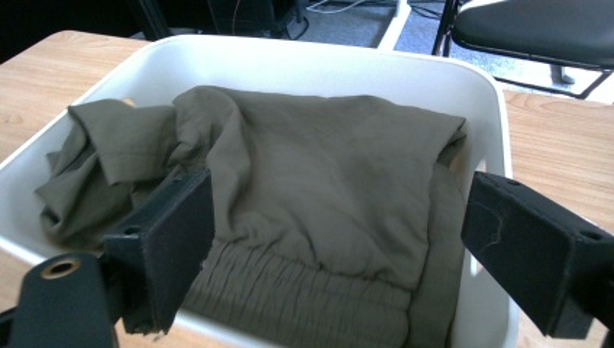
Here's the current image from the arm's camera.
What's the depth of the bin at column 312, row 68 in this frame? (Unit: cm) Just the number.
25.1
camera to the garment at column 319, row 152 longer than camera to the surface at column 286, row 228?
Yes.
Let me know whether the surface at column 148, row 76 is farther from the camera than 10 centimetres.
Yes.
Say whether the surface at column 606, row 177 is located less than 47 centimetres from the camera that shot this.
Yes.
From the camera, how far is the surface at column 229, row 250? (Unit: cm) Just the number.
20.1
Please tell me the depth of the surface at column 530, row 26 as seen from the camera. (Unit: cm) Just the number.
68.7
